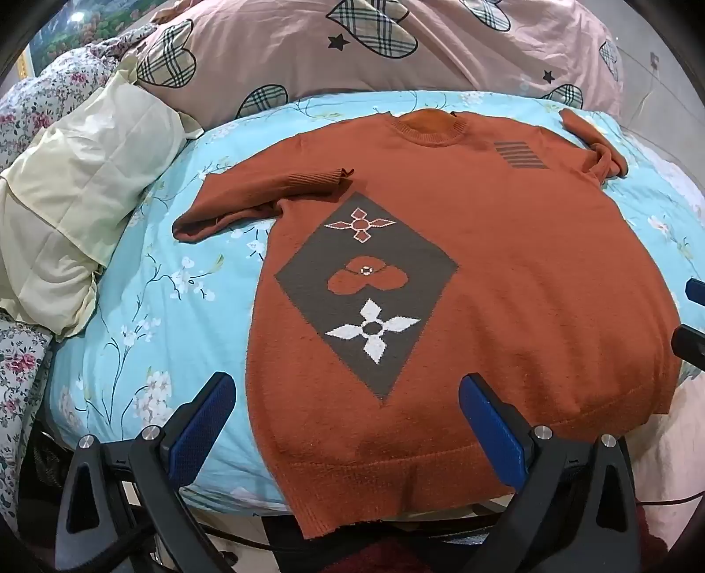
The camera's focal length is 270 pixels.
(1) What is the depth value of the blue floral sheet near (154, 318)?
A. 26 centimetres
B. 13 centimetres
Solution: A. 26 centimetres
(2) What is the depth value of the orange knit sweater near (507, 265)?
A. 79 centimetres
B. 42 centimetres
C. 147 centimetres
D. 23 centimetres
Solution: D. 23 centimetres
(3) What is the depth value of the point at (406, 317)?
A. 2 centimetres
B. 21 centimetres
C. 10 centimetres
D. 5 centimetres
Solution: B. 21 centimetres
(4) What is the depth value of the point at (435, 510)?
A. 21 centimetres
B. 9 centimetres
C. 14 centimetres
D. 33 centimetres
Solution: C. 14 centimetres
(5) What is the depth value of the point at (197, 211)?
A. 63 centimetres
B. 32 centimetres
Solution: B. 32 centimetres
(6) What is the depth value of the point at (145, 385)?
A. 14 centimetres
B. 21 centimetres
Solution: B. 21 centimetres
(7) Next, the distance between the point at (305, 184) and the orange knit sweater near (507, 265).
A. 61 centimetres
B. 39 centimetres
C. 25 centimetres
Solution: C. 25 centimetres
